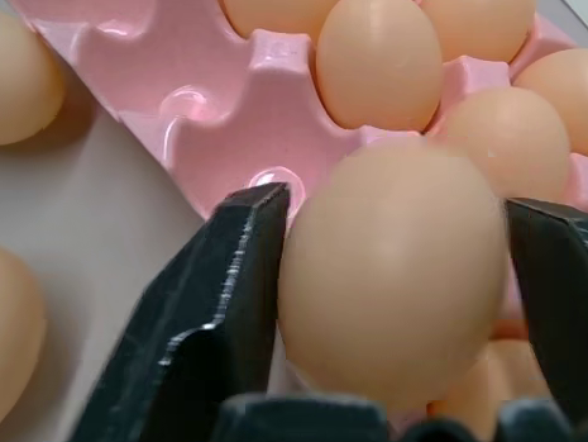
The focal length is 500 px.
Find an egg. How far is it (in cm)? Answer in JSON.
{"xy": [392, 265], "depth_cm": 7.7}
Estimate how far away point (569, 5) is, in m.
0.244
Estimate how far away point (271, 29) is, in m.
0.153
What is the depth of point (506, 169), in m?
0.126
